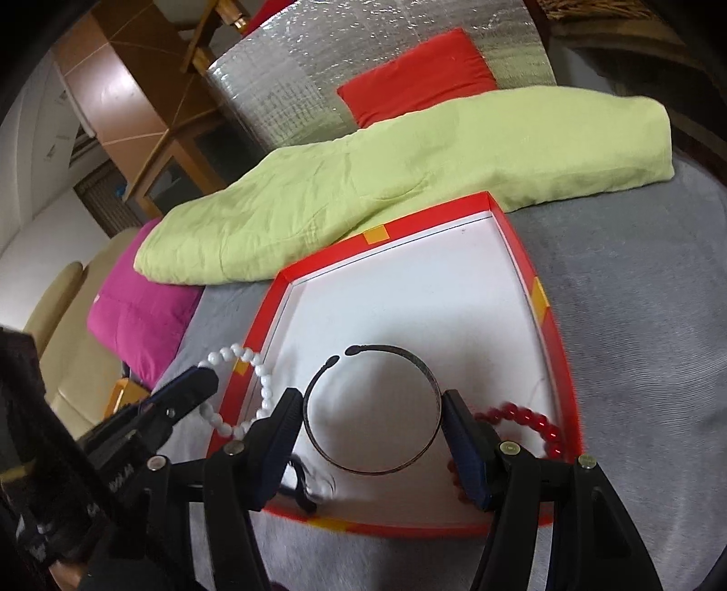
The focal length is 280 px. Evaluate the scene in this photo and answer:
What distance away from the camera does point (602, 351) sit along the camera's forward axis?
0.129 meters

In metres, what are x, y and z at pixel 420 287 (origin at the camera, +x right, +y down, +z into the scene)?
(0.044, -0.028, 0.235)

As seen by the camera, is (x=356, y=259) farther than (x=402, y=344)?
Yes

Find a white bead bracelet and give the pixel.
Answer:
[255, 387]

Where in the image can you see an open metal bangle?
(374, 412)

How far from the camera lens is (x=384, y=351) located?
20.2 cm

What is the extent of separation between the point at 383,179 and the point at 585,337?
25.0 cm

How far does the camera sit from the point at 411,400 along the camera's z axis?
0.173m

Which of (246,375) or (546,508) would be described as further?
(246,375)

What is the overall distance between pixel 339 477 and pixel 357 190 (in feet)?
0.921

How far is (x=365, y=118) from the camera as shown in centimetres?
63.3

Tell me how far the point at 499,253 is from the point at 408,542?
22.3 cm

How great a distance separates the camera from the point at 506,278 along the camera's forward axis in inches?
7.70

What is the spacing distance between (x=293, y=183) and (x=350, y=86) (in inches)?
20.72

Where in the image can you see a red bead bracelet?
[530,421]

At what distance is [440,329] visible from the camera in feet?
0.649

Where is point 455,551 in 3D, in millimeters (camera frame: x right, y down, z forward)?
(45, 121, 104)

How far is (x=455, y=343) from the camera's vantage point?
0.184 metres

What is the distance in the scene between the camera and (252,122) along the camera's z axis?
2.348ft

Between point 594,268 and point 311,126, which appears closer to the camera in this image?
point 594,268
